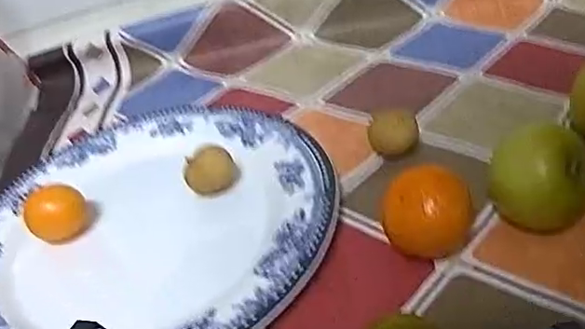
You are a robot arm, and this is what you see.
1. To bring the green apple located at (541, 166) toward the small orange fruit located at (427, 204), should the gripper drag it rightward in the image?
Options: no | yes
no
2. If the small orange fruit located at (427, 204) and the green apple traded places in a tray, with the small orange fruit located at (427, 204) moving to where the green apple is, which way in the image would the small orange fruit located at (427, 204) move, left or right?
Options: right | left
right
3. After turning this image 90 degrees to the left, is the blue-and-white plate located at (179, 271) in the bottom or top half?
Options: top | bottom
bottom
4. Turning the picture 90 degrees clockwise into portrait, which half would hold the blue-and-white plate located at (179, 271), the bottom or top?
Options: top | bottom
top
